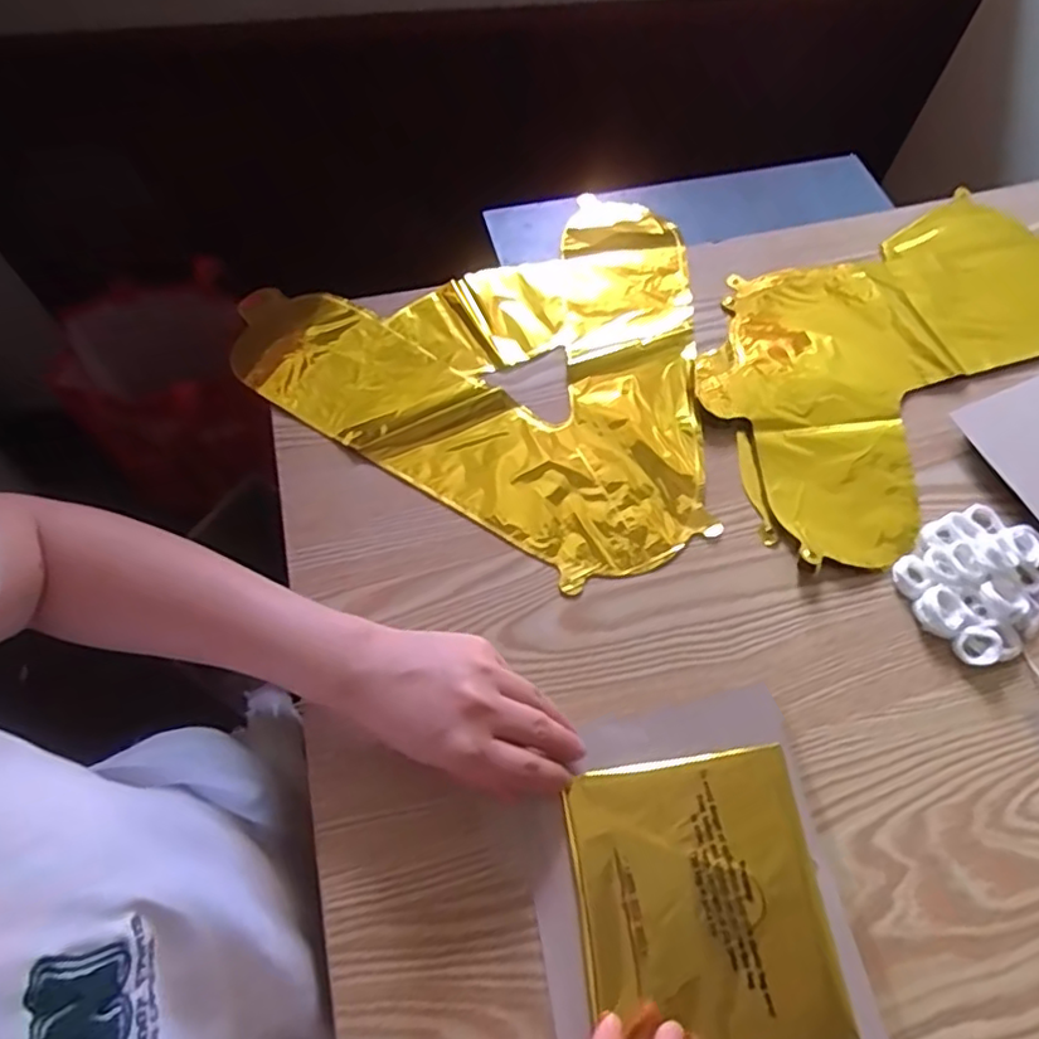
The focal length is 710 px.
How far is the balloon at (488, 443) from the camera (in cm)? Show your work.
Endpoints: (230, 364), (694, 364)
Real size ≈ 37.0 cm
Apparent size = 694 - 230 = 464 px
Distance from the camera = focal length × real size / apparent size = 710 × 37.0 / 464 = 56.6 cm
